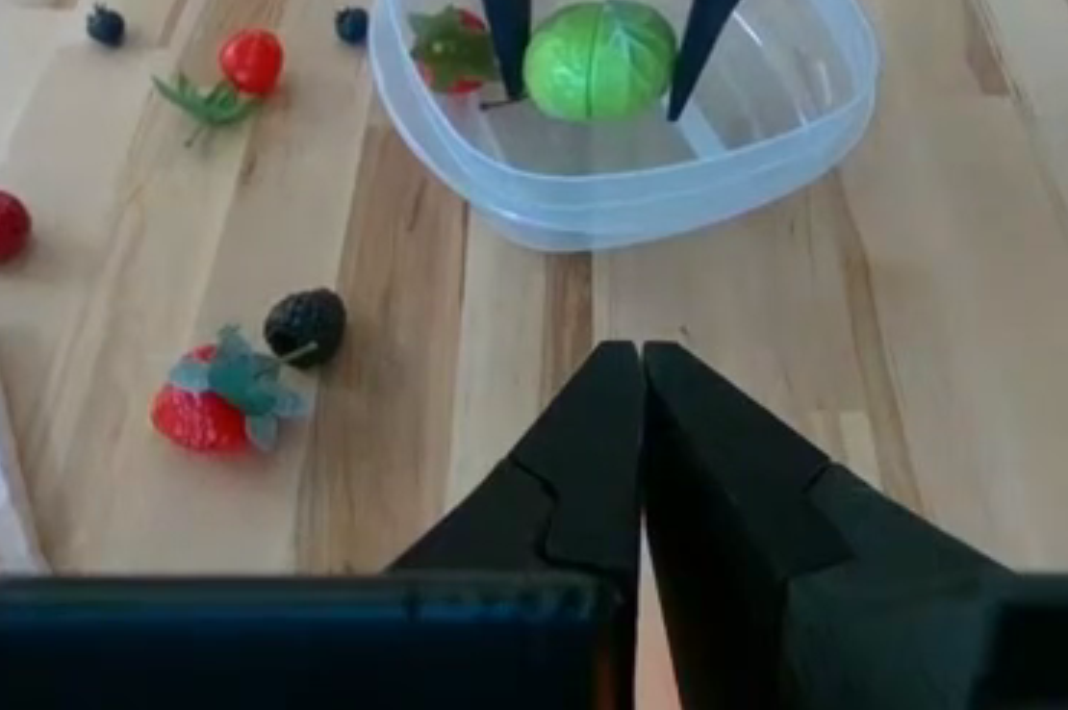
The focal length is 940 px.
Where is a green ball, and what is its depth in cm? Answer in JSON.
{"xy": [604, 44], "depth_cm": 29.5}
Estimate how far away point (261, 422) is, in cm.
27.9
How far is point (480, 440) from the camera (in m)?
0.289
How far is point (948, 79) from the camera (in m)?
0.397
